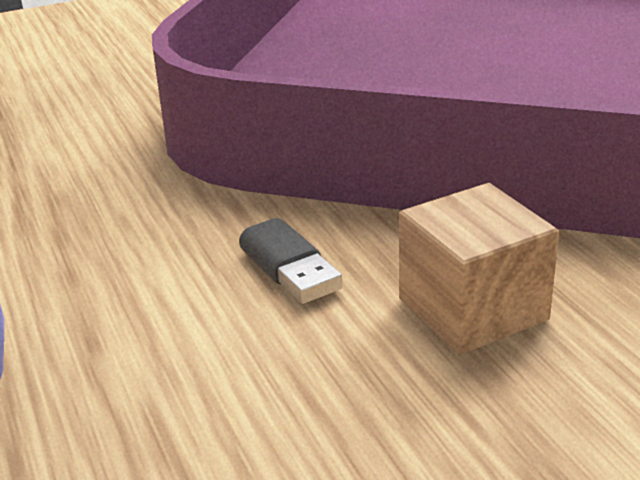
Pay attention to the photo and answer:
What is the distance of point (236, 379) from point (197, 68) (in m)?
0.104

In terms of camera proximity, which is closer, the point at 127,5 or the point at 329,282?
the point at 329,282

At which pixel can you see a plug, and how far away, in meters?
[290,260], 0.247 meters

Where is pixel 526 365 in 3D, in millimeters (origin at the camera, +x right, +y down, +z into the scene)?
(47, 28, 219)

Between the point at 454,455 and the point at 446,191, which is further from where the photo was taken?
the point at 446,191

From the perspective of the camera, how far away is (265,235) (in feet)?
0.840

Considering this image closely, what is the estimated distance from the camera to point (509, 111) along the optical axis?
254mm

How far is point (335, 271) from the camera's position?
0.799 ft

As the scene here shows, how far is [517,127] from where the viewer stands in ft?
0.839

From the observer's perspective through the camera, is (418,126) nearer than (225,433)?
No

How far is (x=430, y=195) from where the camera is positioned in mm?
274

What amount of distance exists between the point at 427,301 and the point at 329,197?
66mm

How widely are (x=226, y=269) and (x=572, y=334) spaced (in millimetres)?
90

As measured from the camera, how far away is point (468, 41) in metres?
0.382

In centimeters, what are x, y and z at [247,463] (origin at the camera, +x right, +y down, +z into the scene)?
(-1.5, 4.5, 19.7)

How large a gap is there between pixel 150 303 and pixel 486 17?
8.74 inches

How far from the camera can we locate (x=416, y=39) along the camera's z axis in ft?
1.266

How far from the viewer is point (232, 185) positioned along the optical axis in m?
0.294
